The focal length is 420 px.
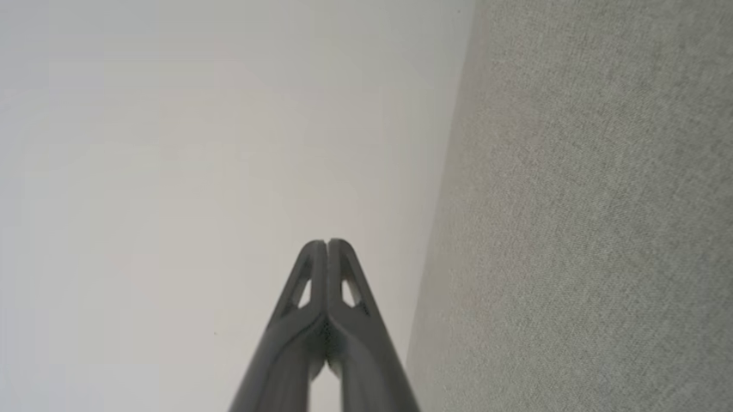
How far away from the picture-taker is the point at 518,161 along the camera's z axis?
0.259 metres

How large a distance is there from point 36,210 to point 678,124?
0.677m

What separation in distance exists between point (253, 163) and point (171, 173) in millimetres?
112

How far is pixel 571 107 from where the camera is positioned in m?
0.209

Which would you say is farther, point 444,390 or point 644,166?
point 444,390

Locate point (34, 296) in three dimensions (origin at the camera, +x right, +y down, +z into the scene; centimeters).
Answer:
(-49.8, 13.9, 59.9)

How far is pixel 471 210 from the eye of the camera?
33.3 cm

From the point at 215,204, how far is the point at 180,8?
0.253m

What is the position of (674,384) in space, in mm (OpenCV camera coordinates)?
(107, 62, 159)

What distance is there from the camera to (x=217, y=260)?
1.994 ft

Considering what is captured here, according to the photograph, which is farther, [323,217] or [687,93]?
[323,217]

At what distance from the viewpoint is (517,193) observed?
261 mm

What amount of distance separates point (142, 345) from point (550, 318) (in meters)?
0.651

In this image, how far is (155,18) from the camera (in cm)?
45.8

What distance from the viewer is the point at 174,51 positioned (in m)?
0.477

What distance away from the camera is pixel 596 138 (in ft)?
0.631

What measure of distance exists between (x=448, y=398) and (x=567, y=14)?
32.0 cm

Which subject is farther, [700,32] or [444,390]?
[444,390]

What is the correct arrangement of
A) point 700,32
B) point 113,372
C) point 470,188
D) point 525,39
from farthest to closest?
point 113,372 → point 470,188 → point 525,39 → point 700,32

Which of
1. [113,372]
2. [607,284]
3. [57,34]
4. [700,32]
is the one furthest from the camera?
[113,372]

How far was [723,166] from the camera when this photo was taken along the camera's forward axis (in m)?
0.138

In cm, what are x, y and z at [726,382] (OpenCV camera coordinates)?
(11.0, 5.4, 14.1)

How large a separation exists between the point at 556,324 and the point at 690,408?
0.243ft
